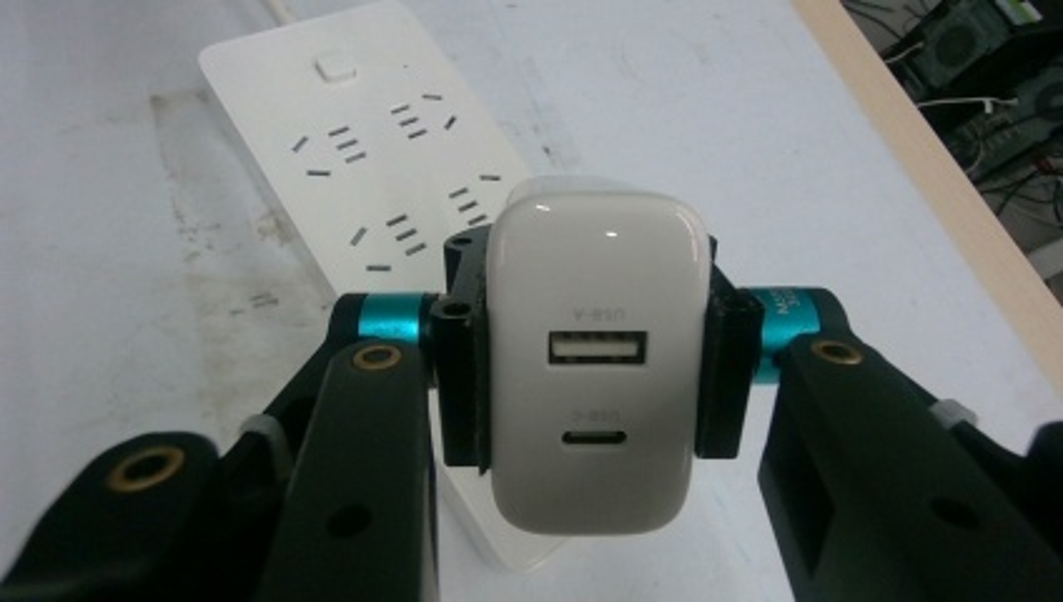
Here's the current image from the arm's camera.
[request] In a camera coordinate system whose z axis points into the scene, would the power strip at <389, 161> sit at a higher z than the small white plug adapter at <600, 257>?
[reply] yes
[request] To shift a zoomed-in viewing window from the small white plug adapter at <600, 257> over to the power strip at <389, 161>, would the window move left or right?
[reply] left
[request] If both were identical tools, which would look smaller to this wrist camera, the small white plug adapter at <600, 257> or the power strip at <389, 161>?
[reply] the power strip
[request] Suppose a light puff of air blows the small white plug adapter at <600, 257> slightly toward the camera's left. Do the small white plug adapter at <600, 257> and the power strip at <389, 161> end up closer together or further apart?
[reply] closer together
